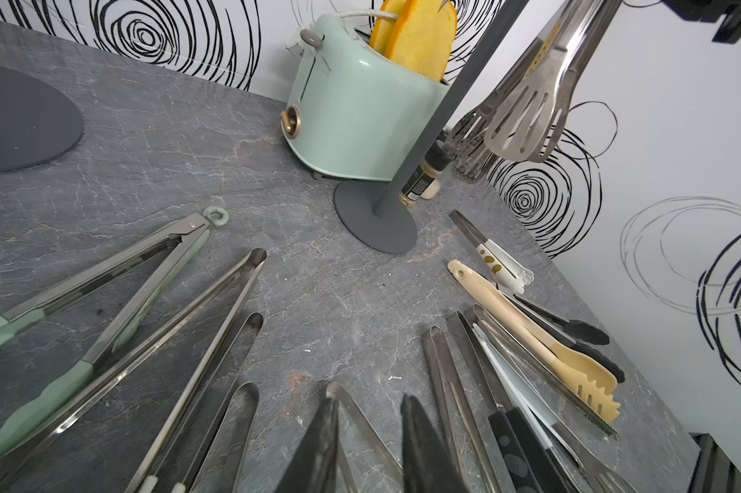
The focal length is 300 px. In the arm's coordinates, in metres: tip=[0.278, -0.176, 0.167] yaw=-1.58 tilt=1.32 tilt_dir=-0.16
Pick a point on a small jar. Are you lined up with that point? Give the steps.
Small jar: pixel (438, 156)
Going straight down, the gripper lands at: (242, 491)
Offset right in the image ~ 0.154 m
Offset up in the image ~ 0.362 m
Image right, in the arm's axes = (cos(yaw), sin(yaw)) = (cos(-1.58), sin(-1.58)) = (-0.009, -1.000)
Image up, in the arm's axes = (-sin(yaw), cos(yaw)) = (1.000, -0.009)
Move = offset right * image right + offset up * image up = 0.154 * (-0.009, -1.000) + 0.362 * (1.000, -0.009) = (0.361, -0.157) m
New position = tip + move = (0.278, -0.176) + (0.361, -0.157) = (0.639, -0.333) m
Distance to move = sqrt(0.361**2 + (-0.157)**2) = 0.394 m
Lined up (within 0.02 m)? 0.394 >= 0.02, so no
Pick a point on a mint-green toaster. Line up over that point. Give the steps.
Mint-green toaster: pixel (363, 104)
Going straight down, the gripper lands at: (242, 491)
Offset right in the image ~ 0.017 m
Offset up in the image ~ 0.332 m
Image right, in the arm's axes = (cos(yaw), sin(yaw)) = (cos(-1.58), sin(-1.58)) = (-0.009, -1.000)
Image up, in the arm's axes = (-sin(yaw), cos(yaw)) = (1.000, -0.009)
Move = offset right * image right + offset up * image up = 0.017 * (-0.009, -1.000) + 0.332 * (1.000, -0.009) = (0.332, -0.020) m
New position = tip + move = (0.278, -0.176) + (0.332, -0.020) = (0.610, -0.196) m
Distance to move = sqrt(0.332**2 + (-0.020)**2) = 0.333 m
Lined up before moving (within 0.02 m)? 0.333 >= 0.02, so no
